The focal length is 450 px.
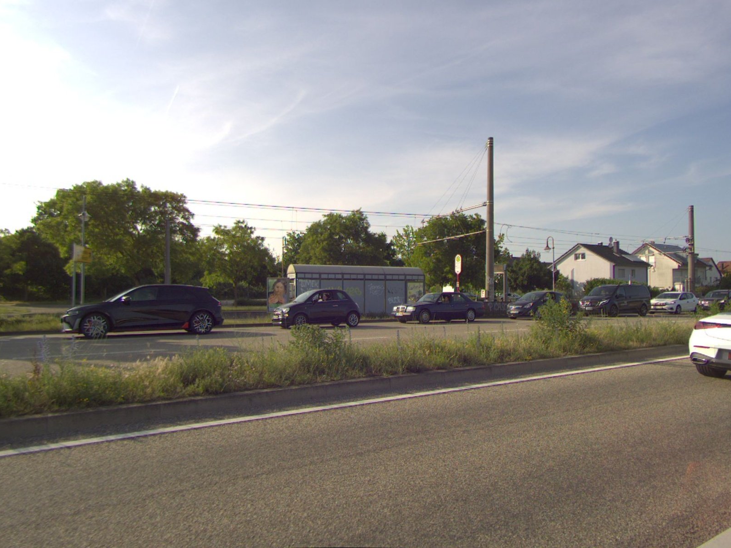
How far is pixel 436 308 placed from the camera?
20571 millimetres

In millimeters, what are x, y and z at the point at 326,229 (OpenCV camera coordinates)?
(-3559, -3825, 40636)

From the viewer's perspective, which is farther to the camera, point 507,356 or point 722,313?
point 507,356

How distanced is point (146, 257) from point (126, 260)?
1.55m

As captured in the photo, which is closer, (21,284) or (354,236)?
(354,236)

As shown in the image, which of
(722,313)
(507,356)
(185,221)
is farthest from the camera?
(185,221)

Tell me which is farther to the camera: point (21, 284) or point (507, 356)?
point (21, 284)

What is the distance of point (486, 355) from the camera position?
778 cm

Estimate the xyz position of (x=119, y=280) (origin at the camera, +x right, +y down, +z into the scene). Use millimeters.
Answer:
(-33185, 764, 59139)

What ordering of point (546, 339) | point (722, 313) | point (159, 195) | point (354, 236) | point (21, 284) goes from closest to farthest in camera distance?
point (722, 313), point (546, 339), point (159, 195), point (354, 236), point (21, 284)

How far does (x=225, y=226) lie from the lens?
40.9 metres

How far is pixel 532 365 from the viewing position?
316 inches

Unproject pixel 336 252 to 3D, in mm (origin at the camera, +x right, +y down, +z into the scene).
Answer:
(-2514, -1818, 38669)

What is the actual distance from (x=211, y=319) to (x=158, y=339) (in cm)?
296

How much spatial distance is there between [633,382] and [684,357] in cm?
78

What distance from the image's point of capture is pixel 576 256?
78.3m

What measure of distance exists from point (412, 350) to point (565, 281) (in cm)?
7906

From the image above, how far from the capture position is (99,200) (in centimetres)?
3045

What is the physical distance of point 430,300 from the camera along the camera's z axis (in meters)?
20.4

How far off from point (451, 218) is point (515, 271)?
20.7 m

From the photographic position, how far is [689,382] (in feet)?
22.2

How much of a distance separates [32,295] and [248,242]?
3771 centimetres

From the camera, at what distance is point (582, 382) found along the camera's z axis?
6.80 metres
